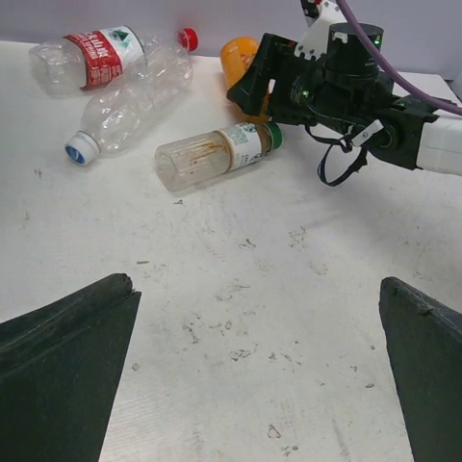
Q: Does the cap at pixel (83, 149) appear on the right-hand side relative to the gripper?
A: nope
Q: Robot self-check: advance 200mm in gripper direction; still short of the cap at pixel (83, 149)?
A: yep
